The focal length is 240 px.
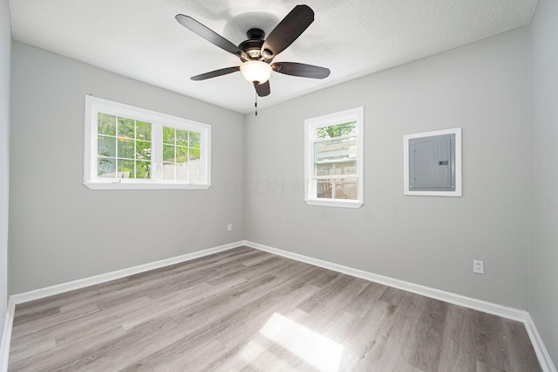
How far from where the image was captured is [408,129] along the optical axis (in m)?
2.66

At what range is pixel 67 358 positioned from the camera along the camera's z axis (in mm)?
1619

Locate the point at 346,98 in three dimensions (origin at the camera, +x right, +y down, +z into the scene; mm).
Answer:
(916, -1188, 3203)

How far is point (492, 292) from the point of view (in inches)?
85.8

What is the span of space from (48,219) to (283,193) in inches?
115

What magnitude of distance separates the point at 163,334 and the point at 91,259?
158cm

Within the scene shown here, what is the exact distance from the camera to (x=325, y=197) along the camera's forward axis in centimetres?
354

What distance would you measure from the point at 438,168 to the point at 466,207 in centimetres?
46

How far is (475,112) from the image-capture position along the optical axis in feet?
7.41

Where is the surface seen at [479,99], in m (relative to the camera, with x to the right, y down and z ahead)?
(1.91, -0.81, 2.24)

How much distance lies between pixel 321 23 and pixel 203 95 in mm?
2235

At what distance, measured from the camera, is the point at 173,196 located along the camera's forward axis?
3553mm

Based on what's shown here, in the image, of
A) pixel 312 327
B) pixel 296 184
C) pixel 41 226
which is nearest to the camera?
pixel 312 327

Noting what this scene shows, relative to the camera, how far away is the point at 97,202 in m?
2.82

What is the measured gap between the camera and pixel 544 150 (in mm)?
1678

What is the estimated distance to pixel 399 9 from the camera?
188cm

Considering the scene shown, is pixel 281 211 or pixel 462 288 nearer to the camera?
pixel 462 288

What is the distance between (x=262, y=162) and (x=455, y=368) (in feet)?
11.4

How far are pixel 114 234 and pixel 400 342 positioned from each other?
325 cm

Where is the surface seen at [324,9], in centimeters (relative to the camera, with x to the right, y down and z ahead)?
(37, -141, 189)

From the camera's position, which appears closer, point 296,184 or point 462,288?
point 462,288

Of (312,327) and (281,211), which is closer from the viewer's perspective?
(312,327)

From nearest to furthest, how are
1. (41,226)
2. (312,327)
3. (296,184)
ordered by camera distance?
(312,327)
(41,226)
(296,184)
